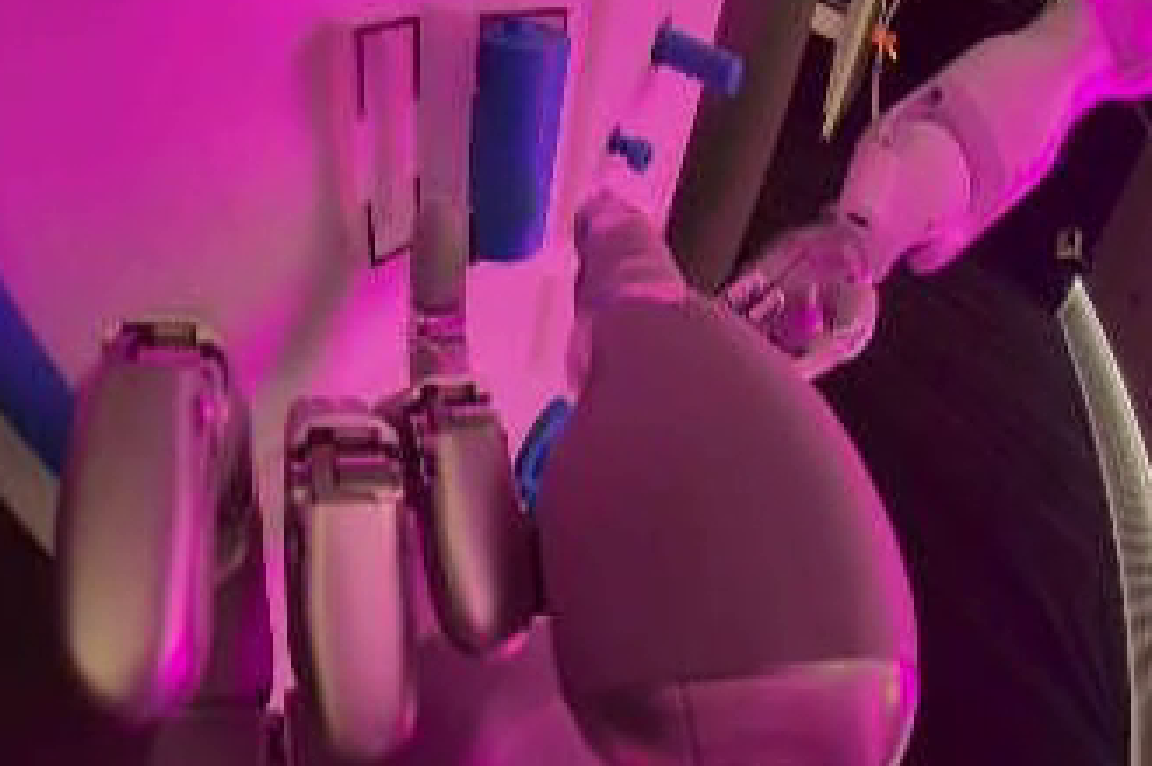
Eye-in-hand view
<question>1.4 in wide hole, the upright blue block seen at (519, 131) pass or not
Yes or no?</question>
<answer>Yes.</answer>
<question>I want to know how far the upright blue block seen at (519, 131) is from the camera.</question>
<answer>That's 5.1 in.</answer>
